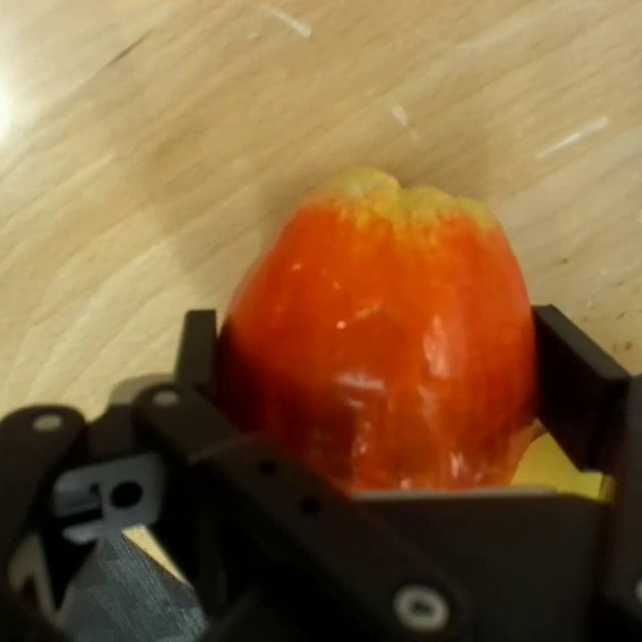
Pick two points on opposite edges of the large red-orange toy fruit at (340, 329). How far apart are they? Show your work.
Actual size ≈ 6.5 cm
Edge pixels: (223, 329), (532, 329)
Size in pixels = 532 - 223 = 309 px
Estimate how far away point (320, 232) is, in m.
0.131
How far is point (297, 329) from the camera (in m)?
0.124
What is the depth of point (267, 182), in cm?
16.5
